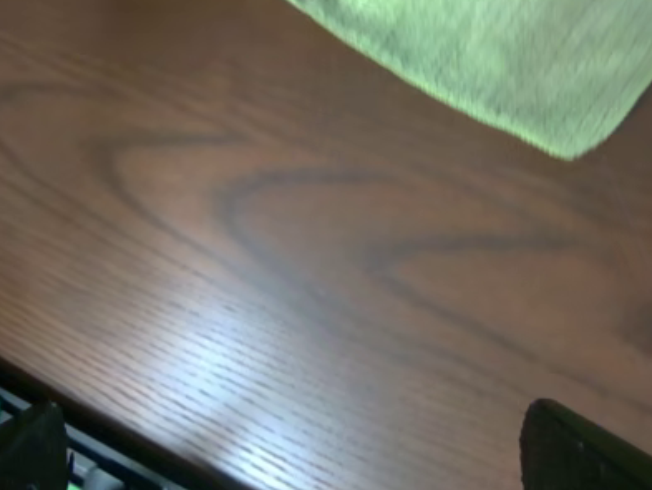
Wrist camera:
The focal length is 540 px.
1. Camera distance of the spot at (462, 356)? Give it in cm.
Its depth is about 29.8 centimeters.
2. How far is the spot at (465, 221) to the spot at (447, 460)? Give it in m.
It comes to 0.131 meters.
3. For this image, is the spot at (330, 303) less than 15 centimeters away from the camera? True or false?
false
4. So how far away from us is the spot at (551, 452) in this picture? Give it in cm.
It's roughly 8.8 centimeters from the lens.
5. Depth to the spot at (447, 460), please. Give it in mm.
The depth is 298 millimeters.
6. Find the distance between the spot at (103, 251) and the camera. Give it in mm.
Estimated at 351 millimeters.
